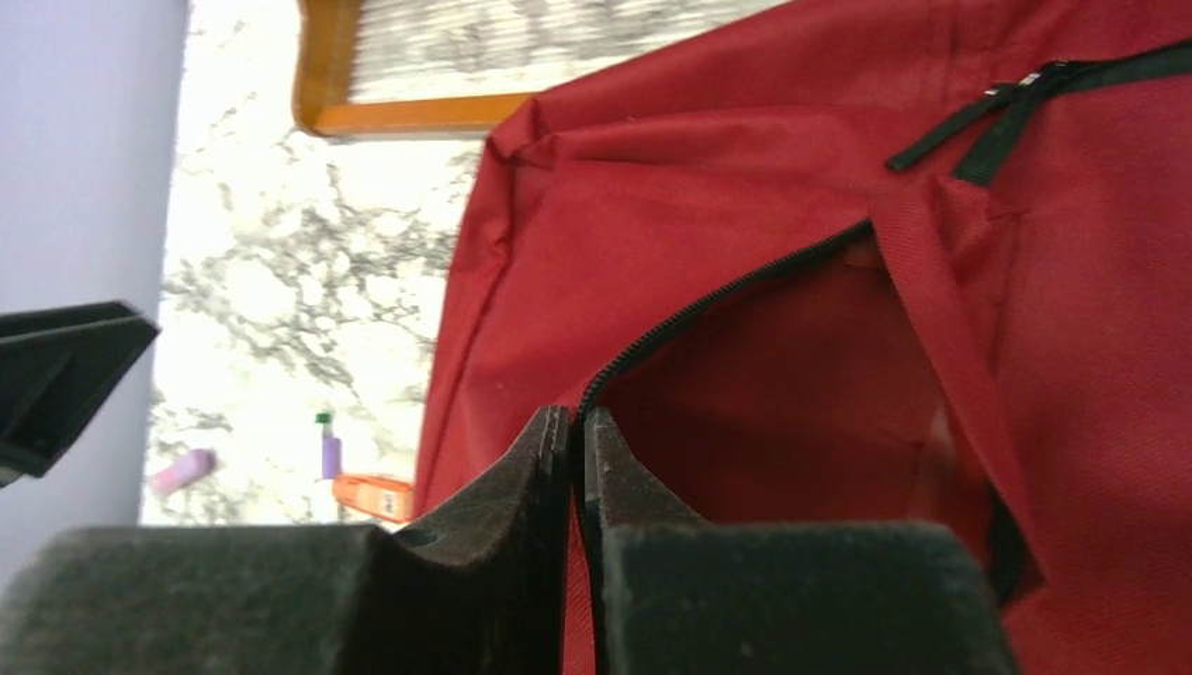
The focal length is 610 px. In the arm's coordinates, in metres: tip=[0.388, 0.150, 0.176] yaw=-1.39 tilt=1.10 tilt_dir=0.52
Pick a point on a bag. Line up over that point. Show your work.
Bag: pixel (821, 380)
Spot straight below the gripper: (701, 417)
Error right in the picture ~ 0.036 m
Error up in the picture ~ 0.012 m
Picture right, in the arm's axes = (cos(yaw), sin(yaw)) = (cos(-1.39), sin(-1.39)) = (0.180, -0.984)
Picture up, in the arm's axes = (-sin(yaw), cos(yaw)) = (0.984, 0.180)
Move = error right * picture right + error up * picture up = 0.036 * (0.180, -0.984) + 0.012 * (0.984, 0.180) = (0.018, -0.033) m
New position = tip + move = (0.388, 0.150) + (0.018, -0.033) = (0.406, 0.117) m
Distance to move = sqrt(0.018**2 + (-0.033)**2) = 0.038 m
Lined up already (within 0.02 m)? 0.038 >= 0.02, so no
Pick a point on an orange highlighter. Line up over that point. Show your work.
Orange highlighter: pixel (378, 495)
Spot straight below the gripper: (701, 417)
Error right in the picture ~ -0.279 m
Error up in the picture ~ -0.052 m
Picture right, in the arm's axes = (cos(yaw), sin(yaw)) = (cos(-1.39), sin(-1.39)) = (0.180, -0.984)
Picture up, in the arm's axes = (-sin(yaw), cos(yaw)) = (0.984, 0.180)
Move = error right * picture right + error up * picture up = -0.279 * (0.180, -0.984) + (-0.052) * (0.984, 0.180) = (-0.101, 0.265) m
New position = tip + move = (0.388, 0.150) + (-0.101, 0.265) = (0.287, 0.415) m
Distance to move = sqrt((-0.101)**2 + 0.265**2) = 0.284 m
Lined up already (within 0.02 m)? 0.284 >= 0.02, so no
